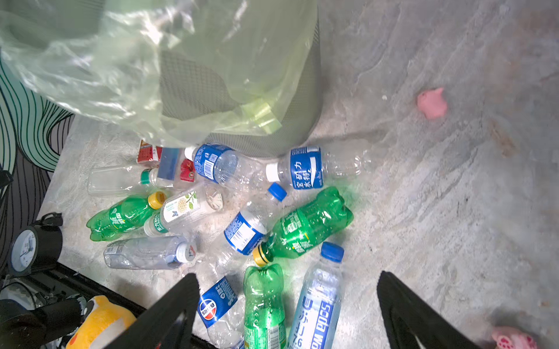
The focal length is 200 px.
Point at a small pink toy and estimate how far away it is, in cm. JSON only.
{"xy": [431, 103], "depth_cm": 29.6}
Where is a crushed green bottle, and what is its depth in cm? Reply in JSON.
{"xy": [129, 213], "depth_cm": 37.2}
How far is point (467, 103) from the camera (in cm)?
30.4
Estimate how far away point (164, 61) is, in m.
0.097
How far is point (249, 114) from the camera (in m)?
0.190
